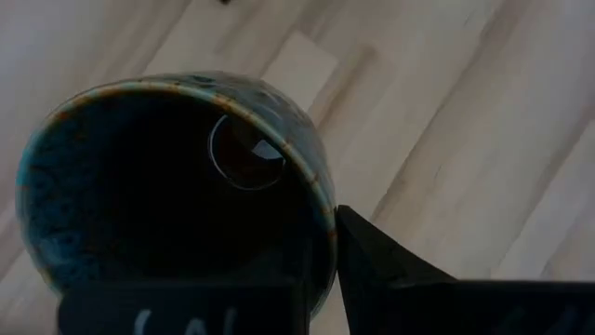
<question>Tell me how far into the scene the spot at x=357, y=271 sits, measured from the camera. Tell me briefly.</question>
<answer>2.9 in, roughly.</answer>
<question>Tell me how far into the scene the spot at x=341, y=152 sits, measured from the camera. Tell me briefly.</question>
<answer>9.4 in, roughly.</answer>
<question>Tell me how far into the scene the spot at x=64, y=66 sits, measured from the camera. Tell me briefly.</question>
<answer>7.7 in, roughly.</answer>
<question>Tell me how far into the scene the spot at x=525, y=54 sits, measured from the camera. Tell me briefly.</question>
<answer>10.4 in, roughly.</answer>
<question>Tell me how far into the scene the spot at x=440, y=240 sits, measured from the camera. Tell me briefly.</question>
<answer>10.4 in, roughly.</answer>
<question>Tell me how far into the scene the spot at x=376, y=259 sits, measured from the camera. Tell me briefly.</question>
<answer>2.6 in, roughly.</answer>
<question>Range to the spot at x=545, y=235? Tell me briefly.</question>
<answer>Roughly 11.3 in from the viewpoint.</answer>
